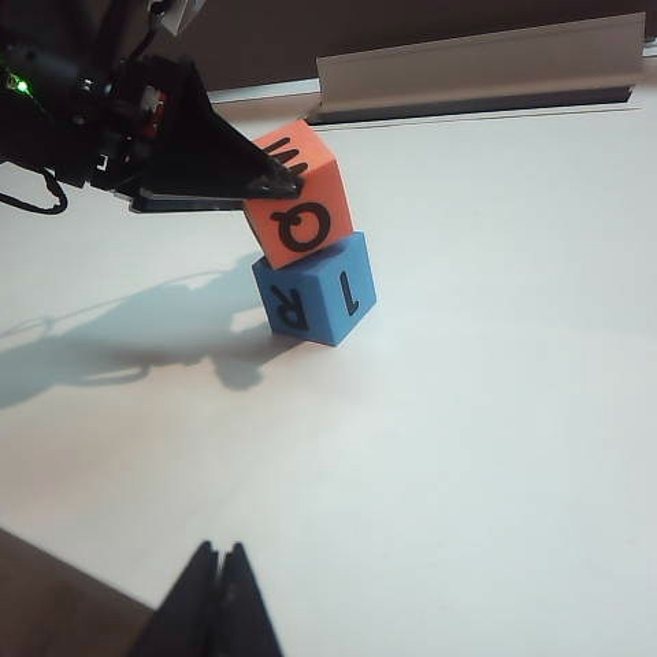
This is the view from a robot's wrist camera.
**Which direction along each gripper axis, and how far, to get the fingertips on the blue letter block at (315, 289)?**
right by 0.9 in, down by 3.3 in and forward by 9.8 in

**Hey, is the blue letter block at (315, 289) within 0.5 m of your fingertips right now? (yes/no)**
yes

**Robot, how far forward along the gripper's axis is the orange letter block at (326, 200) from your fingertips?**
10.4 in

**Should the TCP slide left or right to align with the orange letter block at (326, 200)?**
right

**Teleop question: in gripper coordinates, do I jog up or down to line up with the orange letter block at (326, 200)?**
down

